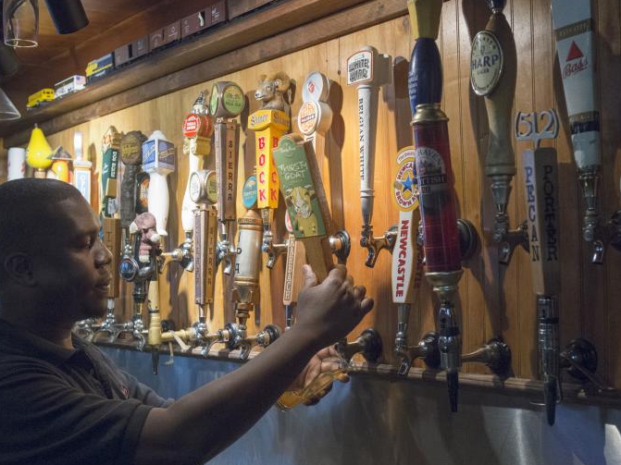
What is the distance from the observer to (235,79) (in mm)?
2719

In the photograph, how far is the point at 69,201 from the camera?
6.03 feet

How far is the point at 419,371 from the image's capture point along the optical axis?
2.04 metres

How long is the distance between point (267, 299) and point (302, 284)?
0.77ft

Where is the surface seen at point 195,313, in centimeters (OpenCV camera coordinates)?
(-36, 26, 292)

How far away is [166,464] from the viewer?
1.49 metres

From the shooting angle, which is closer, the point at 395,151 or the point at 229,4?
the point at 395,151

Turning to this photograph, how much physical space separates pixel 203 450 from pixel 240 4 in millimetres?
1404

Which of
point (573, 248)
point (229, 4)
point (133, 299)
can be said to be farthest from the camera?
point (133, 299)

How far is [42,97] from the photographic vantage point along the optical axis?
3.74 meters

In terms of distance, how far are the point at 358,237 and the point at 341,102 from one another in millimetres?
351

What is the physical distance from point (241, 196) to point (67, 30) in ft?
2.36

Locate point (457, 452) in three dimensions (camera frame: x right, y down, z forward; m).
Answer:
(0.31, 0.47, 1.95)

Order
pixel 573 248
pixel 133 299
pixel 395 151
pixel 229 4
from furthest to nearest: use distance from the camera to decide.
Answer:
pixel 133 299 → pixel 229 4 → pixel 395 151 → pixel 573 248

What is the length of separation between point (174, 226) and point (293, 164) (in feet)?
2.75

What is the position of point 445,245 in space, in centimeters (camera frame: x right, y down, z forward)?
(27, 3, 182)

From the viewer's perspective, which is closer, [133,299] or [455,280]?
[455,280]

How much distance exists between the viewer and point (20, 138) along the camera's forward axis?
169 inches

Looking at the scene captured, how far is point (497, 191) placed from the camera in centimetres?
179

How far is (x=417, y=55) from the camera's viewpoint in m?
1.86

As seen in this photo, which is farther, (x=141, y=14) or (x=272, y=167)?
(x=141, y=14)

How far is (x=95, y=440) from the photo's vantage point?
151 centimetres

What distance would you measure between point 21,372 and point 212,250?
3.72 ft
